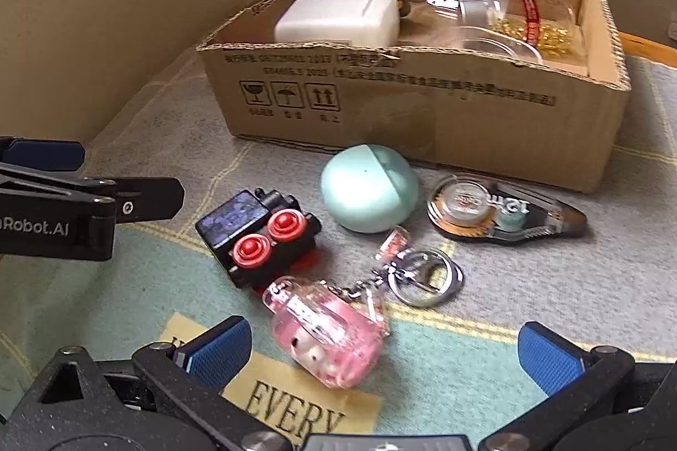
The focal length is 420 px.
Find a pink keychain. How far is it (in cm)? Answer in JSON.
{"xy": [328, 338], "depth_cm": 15.4}
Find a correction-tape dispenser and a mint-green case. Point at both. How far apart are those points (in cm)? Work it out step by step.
Correction-tape dispenser: pixel (503, 210), depth ≈ 20.7 cm
Mint-green case: pixel (370, 196), depth ≈ 20.7 cm
Offset across the image ≈ 6.9 cm
Depth offset = 20.7 - 20.7 = 0.0 cm
Straight-line distance = √(offset across the image² + depth offset²) = √(6.9² + 0.0²) = 6.9 cm
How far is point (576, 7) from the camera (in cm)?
33.1
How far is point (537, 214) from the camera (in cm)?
20.6
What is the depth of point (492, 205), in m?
0.209
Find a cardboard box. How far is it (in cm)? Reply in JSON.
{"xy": [423, 112], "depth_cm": 21.3}
